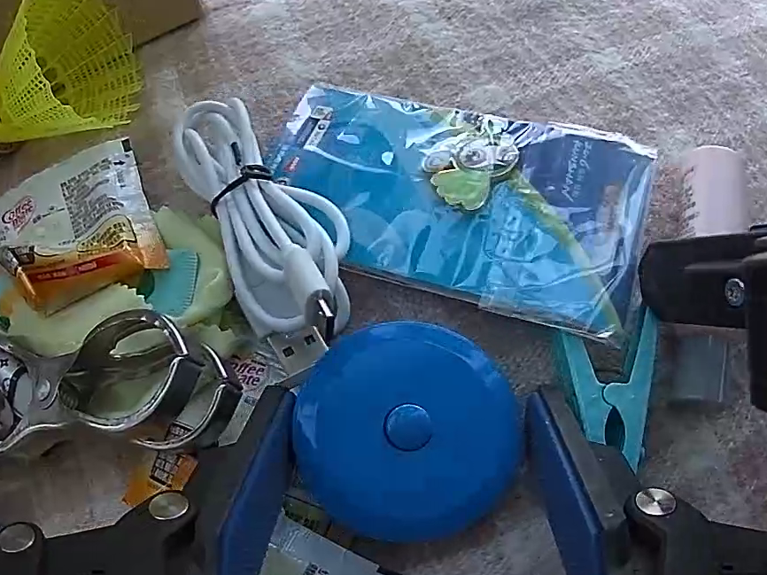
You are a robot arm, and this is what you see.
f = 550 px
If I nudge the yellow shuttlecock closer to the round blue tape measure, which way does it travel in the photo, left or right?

right

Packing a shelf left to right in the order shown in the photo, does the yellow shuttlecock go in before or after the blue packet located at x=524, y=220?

before

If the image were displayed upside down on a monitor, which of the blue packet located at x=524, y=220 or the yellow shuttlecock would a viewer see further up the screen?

the blue packet

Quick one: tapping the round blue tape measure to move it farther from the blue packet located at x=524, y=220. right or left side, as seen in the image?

right

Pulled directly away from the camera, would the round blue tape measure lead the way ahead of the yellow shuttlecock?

no

